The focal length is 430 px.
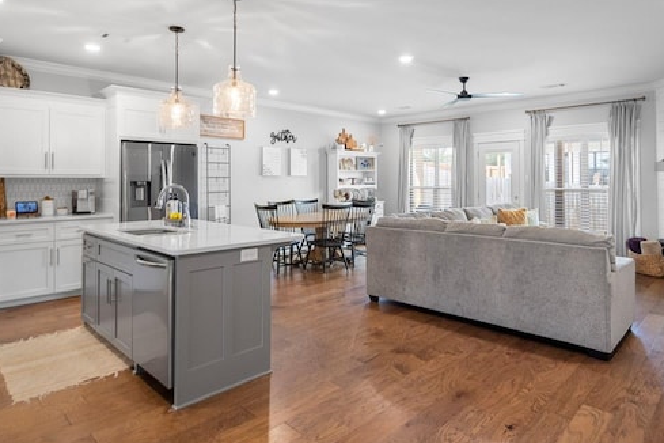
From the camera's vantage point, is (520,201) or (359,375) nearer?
(359,375)

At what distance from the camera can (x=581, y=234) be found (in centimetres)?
312

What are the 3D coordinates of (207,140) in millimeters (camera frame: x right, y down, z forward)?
(-1827, -1204, 6441)

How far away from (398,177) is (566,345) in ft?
19.2

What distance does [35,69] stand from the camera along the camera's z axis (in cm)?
500

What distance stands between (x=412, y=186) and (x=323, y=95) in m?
2.91

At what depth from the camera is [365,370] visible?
2977 millimetres

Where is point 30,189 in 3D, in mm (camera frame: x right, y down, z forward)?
(-3370, -374, 5081)

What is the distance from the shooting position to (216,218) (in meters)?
6.51

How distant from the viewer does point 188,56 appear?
470 centimetres

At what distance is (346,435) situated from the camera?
2245 mm

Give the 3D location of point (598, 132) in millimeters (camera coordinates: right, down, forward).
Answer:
(4012, -1339, 6161)

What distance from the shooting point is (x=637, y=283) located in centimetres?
511

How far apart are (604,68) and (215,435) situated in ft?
18.1

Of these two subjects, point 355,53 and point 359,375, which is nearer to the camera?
point 359,375

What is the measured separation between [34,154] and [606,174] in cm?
736

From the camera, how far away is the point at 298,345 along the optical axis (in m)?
3.43

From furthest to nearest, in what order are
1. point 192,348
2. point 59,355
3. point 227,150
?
point 227,150
point 59,355
point 192,348

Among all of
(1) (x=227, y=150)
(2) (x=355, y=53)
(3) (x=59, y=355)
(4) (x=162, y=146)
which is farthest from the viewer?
(1) (x=227, y=150)

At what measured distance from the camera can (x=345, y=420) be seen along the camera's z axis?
238 cm

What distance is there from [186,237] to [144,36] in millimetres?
2251

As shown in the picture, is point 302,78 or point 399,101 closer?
point 302,78

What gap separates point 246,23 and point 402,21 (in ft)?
4.43
